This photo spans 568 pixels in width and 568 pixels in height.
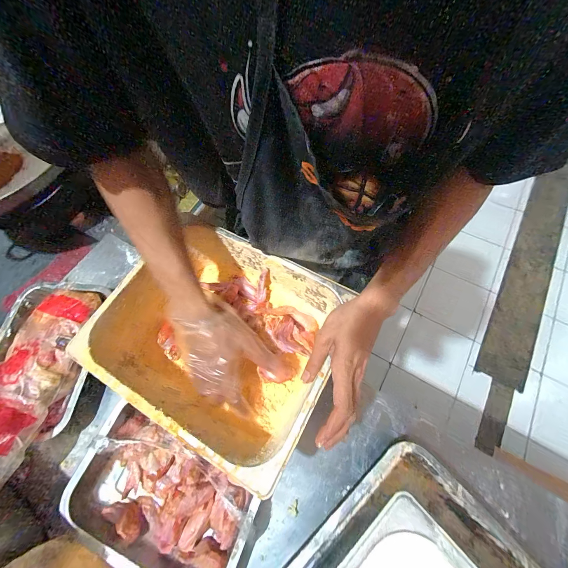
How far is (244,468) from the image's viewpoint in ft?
0.949

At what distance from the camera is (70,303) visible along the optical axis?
0.462 meters

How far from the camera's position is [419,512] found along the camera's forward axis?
262 mm

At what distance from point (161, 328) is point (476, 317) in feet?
5.043

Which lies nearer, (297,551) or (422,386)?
(297,551)

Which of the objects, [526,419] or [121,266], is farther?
[526,419]

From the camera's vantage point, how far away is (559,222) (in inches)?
59.23

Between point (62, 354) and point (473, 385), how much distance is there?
152.4cm

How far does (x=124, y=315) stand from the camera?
409 millimetres

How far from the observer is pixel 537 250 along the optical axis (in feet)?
4.947

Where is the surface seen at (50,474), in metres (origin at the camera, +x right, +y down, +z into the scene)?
(-0.356, 0.291, 0.400)

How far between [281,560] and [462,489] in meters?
0.264

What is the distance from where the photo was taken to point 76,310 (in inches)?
17.72

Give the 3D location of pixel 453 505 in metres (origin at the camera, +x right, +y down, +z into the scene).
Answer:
(0.230, 0.301, 0.355)

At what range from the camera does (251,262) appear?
0.436 m

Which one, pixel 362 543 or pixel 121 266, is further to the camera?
pixel 121 266

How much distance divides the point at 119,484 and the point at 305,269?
0.440 metres

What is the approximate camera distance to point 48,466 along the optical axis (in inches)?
15.78

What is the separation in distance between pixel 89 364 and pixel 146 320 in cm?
11.2

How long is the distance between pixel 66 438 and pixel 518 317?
1910 millimetres

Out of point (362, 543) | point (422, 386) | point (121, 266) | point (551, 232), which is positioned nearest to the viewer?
point (362, 543)

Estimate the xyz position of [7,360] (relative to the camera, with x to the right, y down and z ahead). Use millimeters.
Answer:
(-458, 126, 433)

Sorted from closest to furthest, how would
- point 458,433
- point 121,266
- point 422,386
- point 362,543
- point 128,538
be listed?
point 362,543 → point 128,538 → point 121,266 → point 458,433 → point 422,386
